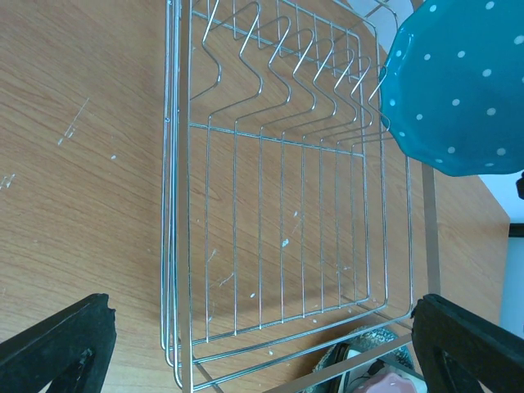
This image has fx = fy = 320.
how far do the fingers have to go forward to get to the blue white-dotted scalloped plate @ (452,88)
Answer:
26.9 cm from the fingertips.
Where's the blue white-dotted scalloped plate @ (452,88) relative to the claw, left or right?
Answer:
Right!
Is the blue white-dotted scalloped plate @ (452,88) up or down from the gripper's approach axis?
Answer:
Go up.
